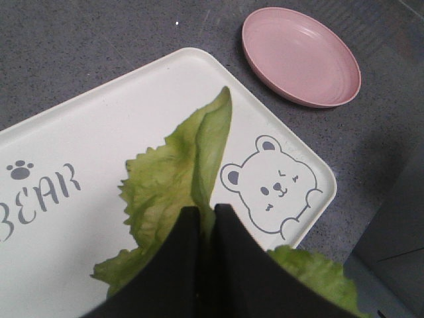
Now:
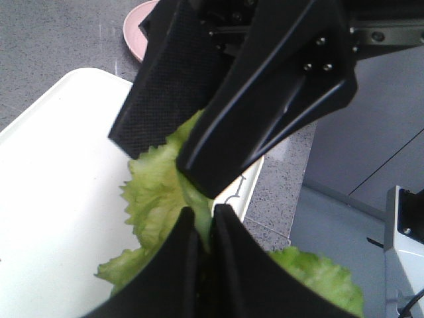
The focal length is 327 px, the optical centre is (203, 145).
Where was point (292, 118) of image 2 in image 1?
moved
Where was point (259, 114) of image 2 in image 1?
moved
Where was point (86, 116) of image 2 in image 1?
[186, 92]
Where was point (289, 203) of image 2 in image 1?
[344, 247]
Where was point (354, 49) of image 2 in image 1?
moved
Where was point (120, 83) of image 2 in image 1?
[224, 73]
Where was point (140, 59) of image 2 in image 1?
[251, 62]
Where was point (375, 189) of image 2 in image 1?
[409, 267]
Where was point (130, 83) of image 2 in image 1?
[233, 77]
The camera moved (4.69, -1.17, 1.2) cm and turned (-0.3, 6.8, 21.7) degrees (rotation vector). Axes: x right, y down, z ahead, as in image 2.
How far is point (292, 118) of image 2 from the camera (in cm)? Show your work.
Same point in image 1: it moved, so can't triangulate
Depth by eye ≈ 12.8 cm
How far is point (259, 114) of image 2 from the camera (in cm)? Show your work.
Same point in image 1: it moved, so can't triangulate
Depth by eye ≈ 12.2 cm
